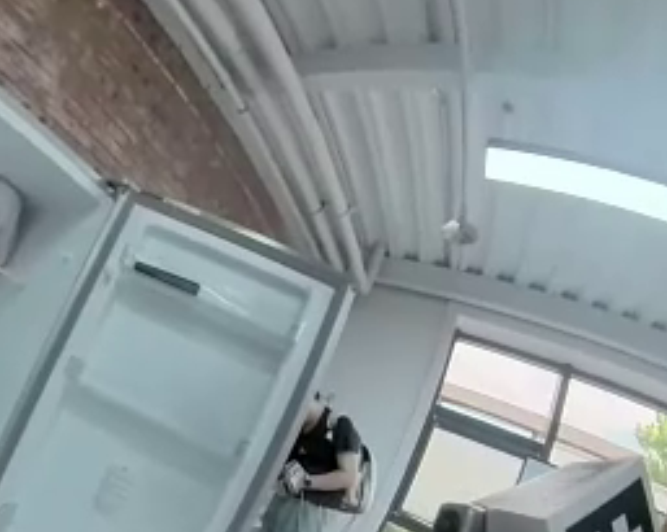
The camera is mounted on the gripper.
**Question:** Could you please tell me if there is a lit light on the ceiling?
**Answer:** Yes, there is a bright light on the ceiling.

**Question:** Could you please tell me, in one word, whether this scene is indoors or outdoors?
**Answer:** Indoors

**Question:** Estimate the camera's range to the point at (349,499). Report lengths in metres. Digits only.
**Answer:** 1.82

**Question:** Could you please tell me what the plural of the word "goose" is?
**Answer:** The plural is "geese".

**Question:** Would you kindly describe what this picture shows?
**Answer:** A tilted view of a room shows an open fridge with a dark-handled utensil in its door, a person in a black top behind it, a brick wall, a ribbed ceiling and windows.

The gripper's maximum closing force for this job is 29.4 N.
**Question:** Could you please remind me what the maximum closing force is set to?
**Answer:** The maximum closing force is set to 29.4 N.

